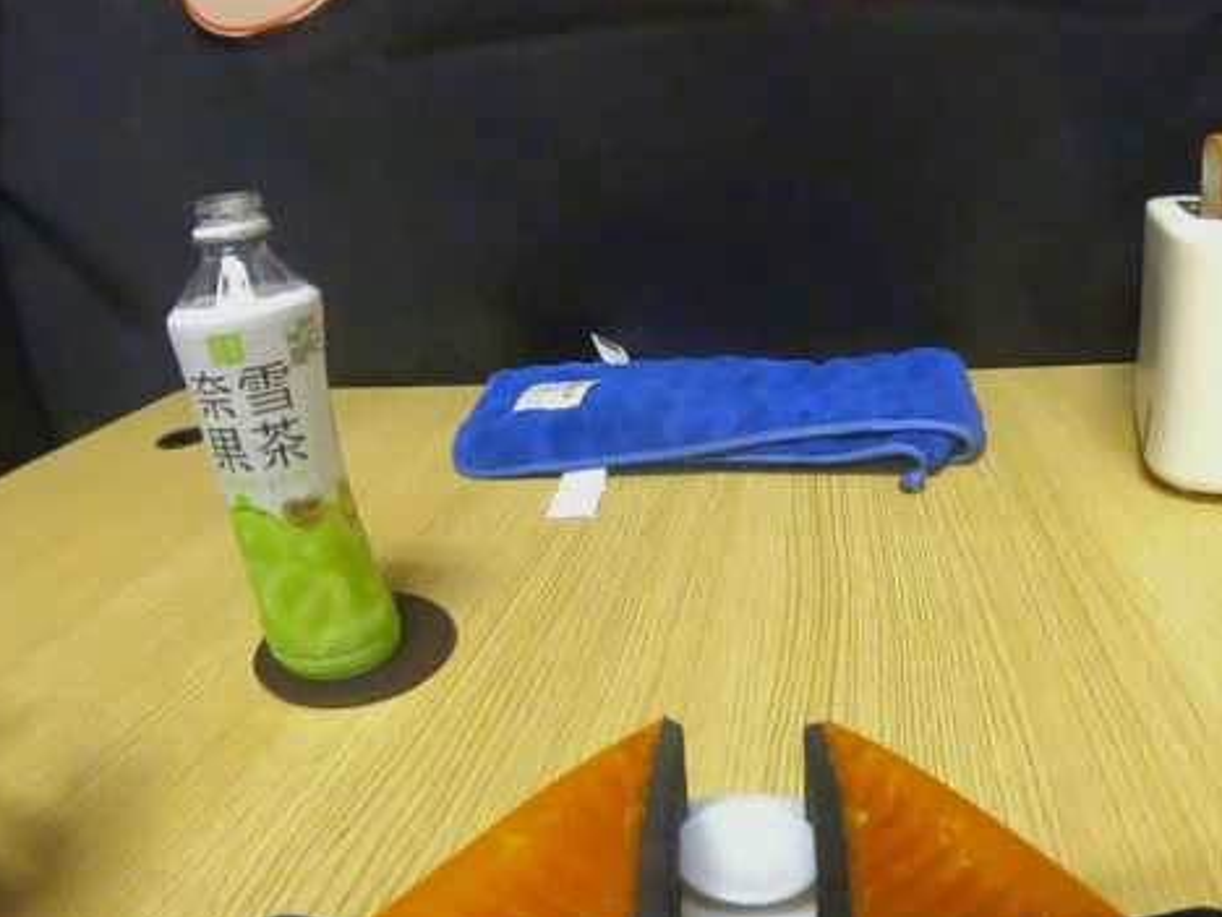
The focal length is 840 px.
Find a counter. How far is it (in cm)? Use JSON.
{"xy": [1147, 662], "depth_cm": 28.4}
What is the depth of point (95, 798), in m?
0.198
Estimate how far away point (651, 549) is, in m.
0.420
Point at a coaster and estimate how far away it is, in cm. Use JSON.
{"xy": [424, 646], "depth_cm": 32.2}
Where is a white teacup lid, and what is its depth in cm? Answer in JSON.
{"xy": [748, 850], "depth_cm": 11.0}
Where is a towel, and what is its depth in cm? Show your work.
Location: (727, 416)
Endpoints: (453, 439), (976, 394)
Apparent size = √((976 - 453)² + (439 - 394)²) = 525 px
Actual size ≈ 36.7 cm
Depth = focal length · actual size / apparent size = 840 · 36.7 / 525 = 58.7 cm
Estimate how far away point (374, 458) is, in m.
0.576
